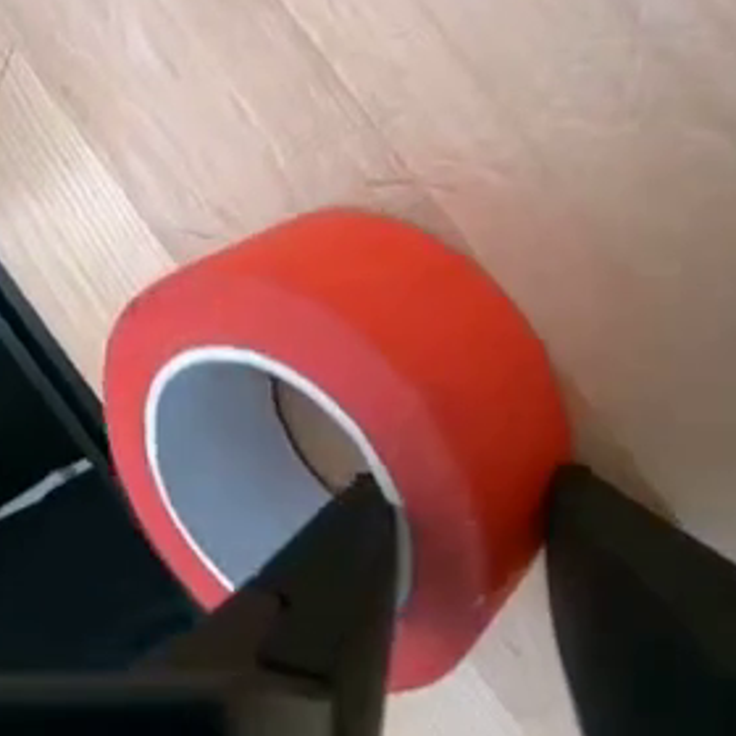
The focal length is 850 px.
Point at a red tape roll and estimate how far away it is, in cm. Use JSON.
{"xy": [343, 308], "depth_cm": 9.6}
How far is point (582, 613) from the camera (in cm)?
8.9
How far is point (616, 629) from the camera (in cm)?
8.0
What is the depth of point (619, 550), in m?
0.081
